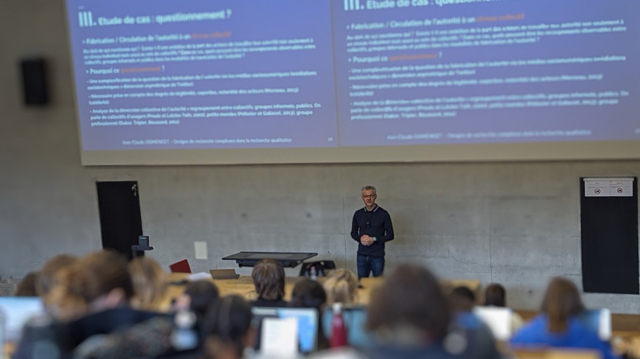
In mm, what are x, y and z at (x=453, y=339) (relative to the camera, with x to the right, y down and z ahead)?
(430, 515, 2178)

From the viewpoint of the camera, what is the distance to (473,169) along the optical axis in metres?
6.64

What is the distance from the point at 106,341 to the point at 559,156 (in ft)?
15.8

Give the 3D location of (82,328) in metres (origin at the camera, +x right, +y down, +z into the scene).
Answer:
(-0.95, 0.60, 2.71)

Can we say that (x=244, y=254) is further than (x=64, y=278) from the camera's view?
Yes

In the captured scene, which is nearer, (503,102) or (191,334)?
(191,334)

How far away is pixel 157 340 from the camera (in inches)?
104

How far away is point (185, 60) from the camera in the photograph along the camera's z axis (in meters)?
7.27

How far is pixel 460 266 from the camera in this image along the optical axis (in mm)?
6828

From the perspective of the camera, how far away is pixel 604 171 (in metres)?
6.23

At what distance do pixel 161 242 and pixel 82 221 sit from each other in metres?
1.08

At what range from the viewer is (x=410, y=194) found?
690 centimetres

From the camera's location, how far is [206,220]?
25.1 ft

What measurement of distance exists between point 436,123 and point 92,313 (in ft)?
14.6

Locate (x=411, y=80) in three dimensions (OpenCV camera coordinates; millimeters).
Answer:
(888, -961, 6562)

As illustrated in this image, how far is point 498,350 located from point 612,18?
4.52 m

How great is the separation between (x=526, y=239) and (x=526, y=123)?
1.15 m

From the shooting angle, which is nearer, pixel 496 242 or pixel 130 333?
pixel 130 333

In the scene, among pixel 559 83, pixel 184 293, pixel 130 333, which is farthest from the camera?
pixel 559 83

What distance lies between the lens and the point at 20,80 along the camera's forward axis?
812 centimetres

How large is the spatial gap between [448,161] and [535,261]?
1278 millimetres

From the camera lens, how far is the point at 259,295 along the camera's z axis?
439 centimetres

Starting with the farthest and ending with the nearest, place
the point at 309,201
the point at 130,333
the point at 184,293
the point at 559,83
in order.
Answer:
1. the point at 309,201
2. the point at 559,83
3. the point at 184,293
4. the point at 130,333
